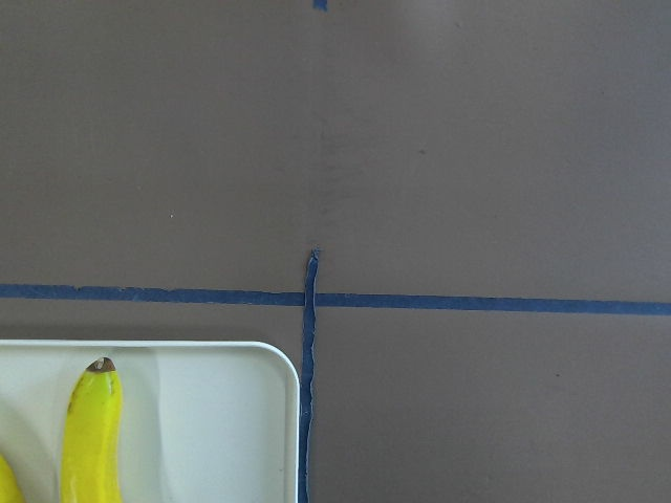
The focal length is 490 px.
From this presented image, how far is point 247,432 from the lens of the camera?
360 mm

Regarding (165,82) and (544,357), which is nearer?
(165,82)

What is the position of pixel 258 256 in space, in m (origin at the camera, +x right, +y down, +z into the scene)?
(-0.056, 0.001, 0.353)

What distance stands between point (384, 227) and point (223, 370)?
0.514ft

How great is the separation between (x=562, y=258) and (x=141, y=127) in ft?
1.054

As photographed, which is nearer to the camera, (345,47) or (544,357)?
(345,47)

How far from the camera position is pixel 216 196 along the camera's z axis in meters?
0.349

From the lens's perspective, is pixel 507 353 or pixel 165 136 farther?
pixel 507 353

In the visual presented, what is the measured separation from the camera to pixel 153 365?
35.3cm

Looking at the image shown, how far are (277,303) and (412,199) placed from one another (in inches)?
4.91

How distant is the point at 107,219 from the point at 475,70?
11.19 inches

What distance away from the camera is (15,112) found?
33.7 centimetres

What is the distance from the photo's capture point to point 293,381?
0.352 metres

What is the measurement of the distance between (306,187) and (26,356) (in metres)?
0.235

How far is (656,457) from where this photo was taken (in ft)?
1.248

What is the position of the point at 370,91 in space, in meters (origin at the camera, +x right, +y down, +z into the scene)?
(0.025, -0.116, 0.349)

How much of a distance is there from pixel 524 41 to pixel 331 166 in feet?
0.546

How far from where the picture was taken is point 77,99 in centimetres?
33.9

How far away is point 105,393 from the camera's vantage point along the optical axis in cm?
32.8

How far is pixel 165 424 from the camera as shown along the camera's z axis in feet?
1.171

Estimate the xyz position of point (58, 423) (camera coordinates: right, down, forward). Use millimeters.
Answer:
(-202, 124, 354)
